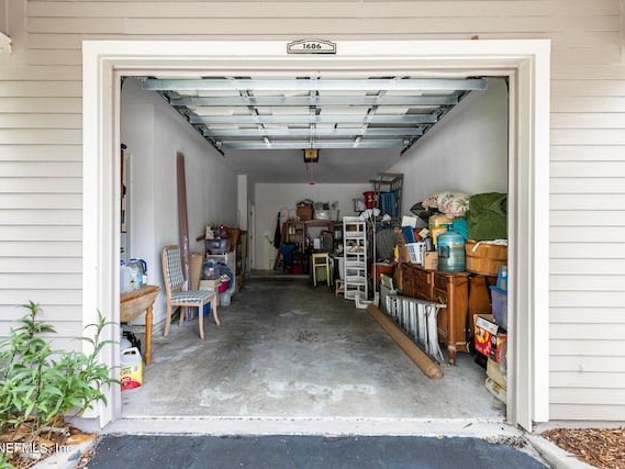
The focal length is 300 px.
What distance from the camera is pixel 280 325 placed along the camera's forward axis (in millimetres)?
3866

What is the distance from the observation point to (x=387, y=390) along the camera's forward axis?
2.26 meters

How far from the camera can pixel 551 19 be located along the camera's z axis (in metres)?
1.79

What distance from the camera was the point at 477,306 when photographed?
2.69 m

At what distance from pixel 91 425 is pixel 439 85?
3.58 metres

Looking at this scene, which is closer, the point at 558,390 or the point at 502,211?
the point at 558,390

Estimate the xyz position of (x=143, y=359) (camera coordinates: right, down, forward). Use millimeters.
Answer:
(-1530, 1131, 2702)

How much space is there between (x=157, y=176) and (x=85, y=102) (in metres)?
1.94

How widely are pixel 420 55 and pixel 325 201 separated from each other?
736 centimetres

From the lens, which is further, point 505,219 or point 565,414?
point 505,219

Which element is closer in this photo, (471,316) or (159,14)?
(159,14)

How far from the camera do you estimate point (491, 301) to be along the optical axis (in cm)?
258

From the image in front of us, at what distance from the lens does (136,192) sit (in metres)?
3.46

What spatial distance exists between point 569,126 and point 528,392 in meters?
1.53

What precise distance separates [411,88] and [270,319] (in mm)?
3192

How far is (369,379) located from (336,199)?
23.2 ft

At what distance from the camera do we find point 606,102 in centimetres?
180

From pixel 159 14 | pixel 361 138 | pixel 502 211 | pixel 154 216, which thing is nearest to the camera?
pixel 159 14

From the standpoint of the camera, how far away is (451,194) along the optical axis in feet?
10.0

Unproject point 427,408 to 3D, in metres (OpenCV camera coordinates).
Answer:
(0.76, 1.15, 2.05)

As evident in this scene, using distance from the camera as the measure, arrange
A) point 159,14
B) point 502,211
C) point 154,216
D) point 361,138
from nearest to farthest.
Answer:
point 159,14 → point 502,211 → point 154,216 → point 361,138

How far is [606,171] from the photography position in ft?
5.88

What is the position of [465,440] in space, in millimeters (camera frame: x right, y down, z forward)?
(851, 1155, 1731)
